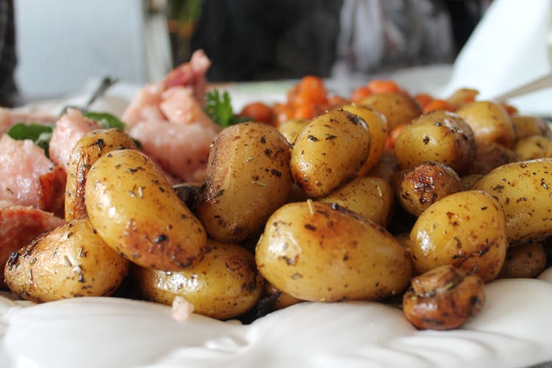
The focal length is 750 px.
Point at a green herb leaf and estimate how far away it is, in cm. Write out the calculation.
Pixel: (33, 134)
Edge pixels: (9, 128), (51, 138)
Apparent size = sqrt((51 - 9)^2 + (138 - 128)^2) = 43 px
True size ≈ 2.3 cm
Distance = focal length * true size / apparent size = 750 * 2.3 / 43 = 40.1 cm
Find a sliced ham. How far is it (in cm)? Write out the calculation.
Pixel: (175, 121)
Edge pixels: (175, 175), (177, 68)
Apparent size = sqrt((177 - 175)^2 + (175 - 68)^2) = 107 px
True size ≈ 6.5 cm
Distance = focal length * true size / apparent size = 750 * 6.5 / 107 = 45.6 cm
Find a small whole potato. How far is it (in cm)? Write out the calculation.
Pixel: (330, 254)
Edge pixels: (260, 241), (410, 270)
Apparent size = sqrt((410 - 260)^2 + (270 - 241)^2) = 153 px
True size ≈ 5.7 cm
Distance = focal length * true size / apparent size = 750 * 5.7 / 153 = 27.9 cm
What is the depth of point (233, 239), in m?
0.307
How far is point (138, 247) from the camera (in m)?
0.280
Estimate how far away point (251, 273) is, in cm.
29.8
